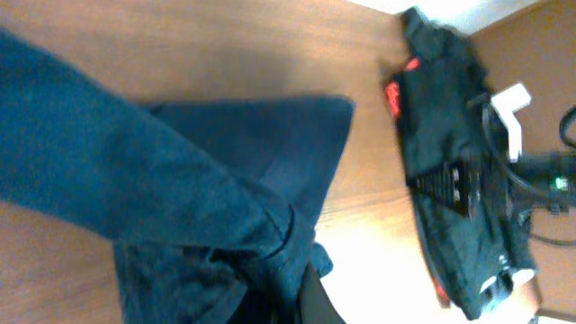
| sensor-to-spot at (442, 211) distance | 55 cm |
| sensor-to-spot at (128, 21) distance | 33 cm |
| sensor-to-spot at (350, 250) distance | 45 cm |
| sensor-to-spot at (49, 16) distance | 29 cm |
